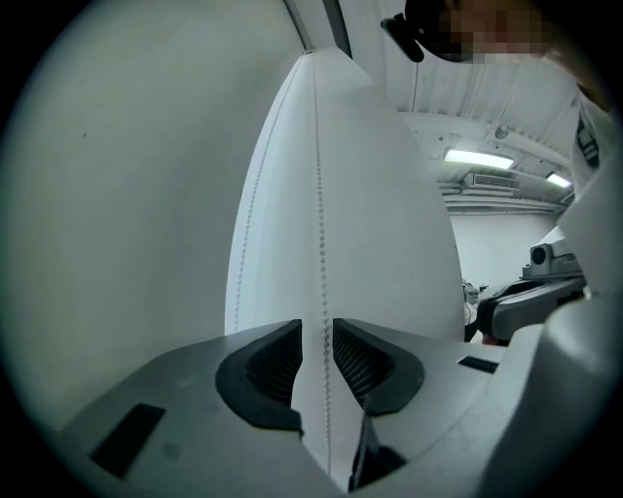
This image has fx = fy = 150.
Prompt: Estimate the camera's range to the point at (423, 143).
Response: 51.6 inches.

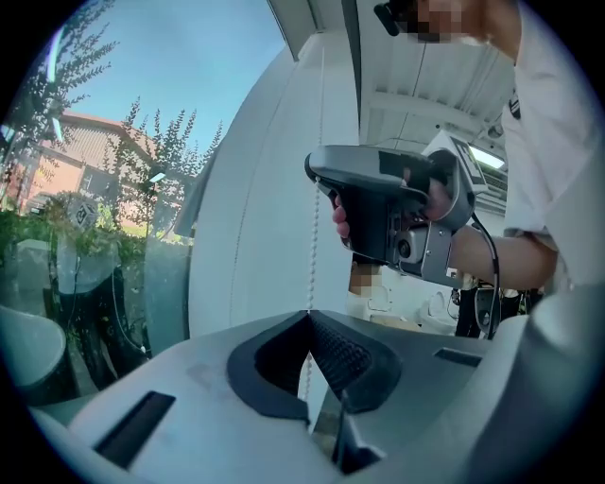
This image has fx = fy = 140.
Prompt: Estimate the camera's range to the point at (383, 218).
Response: 5.3 inches.

